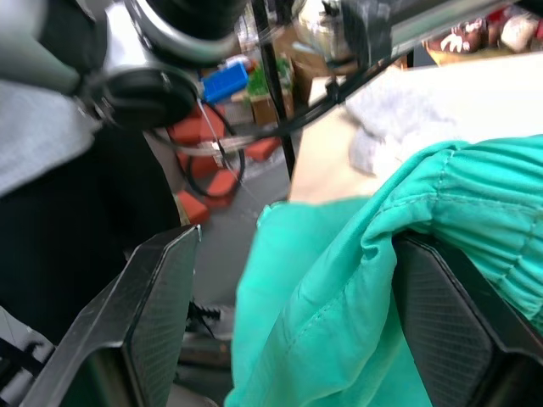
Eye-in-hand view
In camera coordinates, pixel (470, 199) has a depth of 77 millimetres.
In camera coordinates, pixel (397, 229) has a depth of 82 millimetres.
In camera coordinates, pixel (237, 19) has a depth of 190 millimetres.
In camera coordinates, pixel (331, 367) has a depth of 94 millimetres.
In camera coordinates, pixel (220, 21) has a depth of 180 millimetres.
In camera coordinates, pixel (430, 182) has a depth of 83 millimetres.
